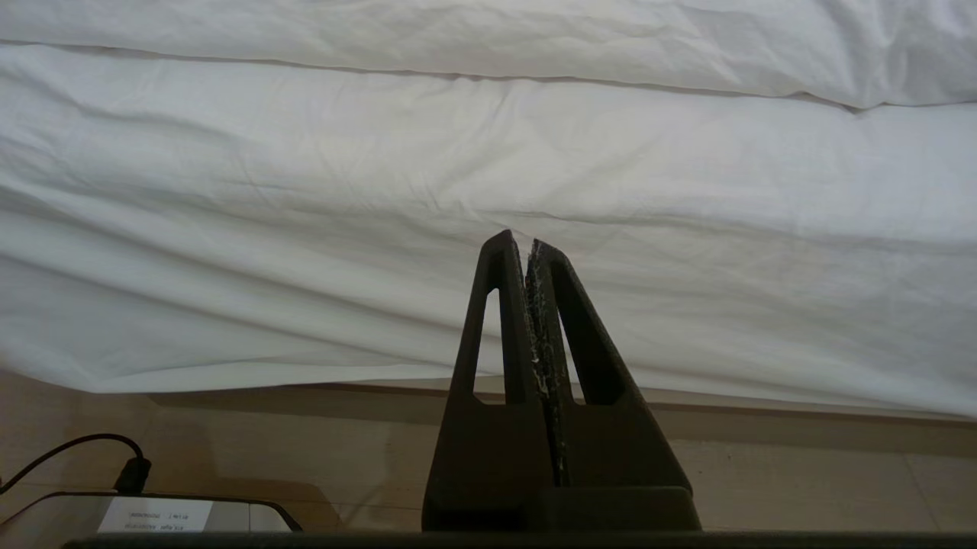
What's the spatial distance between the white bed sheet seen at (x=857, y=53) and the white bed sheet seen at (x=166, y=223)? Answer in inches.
20.4
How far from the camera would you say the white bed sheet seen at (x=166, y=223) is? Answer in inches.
15.0
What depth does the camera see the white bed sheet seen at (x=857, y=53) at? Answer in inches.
13.3
